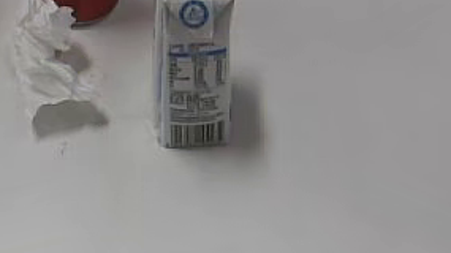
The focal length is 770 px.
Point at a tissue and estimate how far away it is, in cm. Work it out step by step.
Pixel: (48, 81)
Endpoints: (14, 60), (70, 44)
Size in pixels = √((70 - 14)² + (60 - 44)²) = 58 px
Actual size ≈ 3.6 cm
Distance from the camera = focal length · actual size / size in pixels = 770 · 3.6 / 58 = 47.8 cm
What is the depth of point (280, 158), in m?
0.452
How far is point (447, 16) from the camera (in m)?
0.528
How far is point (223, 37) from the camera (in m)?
0.395
